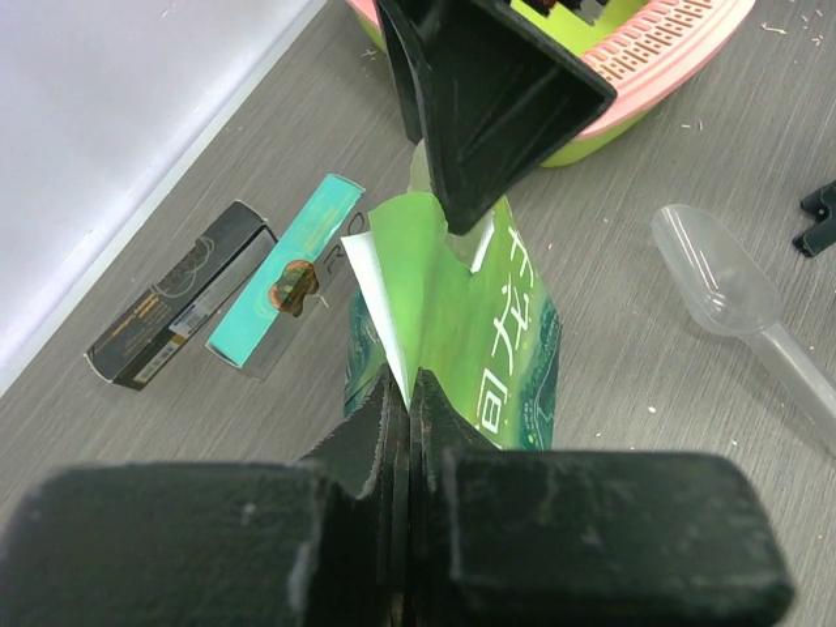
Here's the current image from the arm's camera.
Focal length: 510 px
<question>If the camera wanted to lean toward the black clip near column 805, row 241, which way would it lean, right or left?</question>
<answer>Right</answer>
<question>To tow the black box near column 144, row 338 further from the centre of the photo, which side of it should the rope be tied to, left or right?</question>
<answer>Left</answer>
